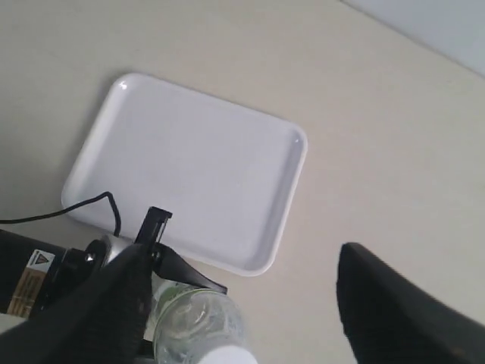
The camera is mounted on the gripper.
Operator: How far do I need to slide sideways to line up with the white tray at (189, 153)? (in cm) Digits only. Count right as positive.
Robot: -6.2
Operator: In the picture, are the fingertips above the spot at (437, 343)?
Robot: yes
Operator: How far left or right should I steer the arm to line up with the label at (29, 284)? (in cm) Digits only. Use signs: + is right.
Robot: -15.3
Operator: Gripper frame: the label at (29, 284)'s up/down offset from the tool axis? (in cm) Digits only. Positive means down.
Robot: +9.9
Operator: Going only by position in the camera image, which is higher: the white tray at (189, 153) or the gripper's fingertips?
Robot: the white tray at (189, 153)
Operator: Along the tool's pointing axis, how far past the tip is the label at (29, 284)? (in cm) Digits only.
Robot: 12.6
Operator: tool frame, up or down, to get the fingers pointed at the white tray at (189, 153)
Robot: down
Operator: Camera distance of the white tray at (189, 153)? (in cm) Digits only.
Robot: 46.6
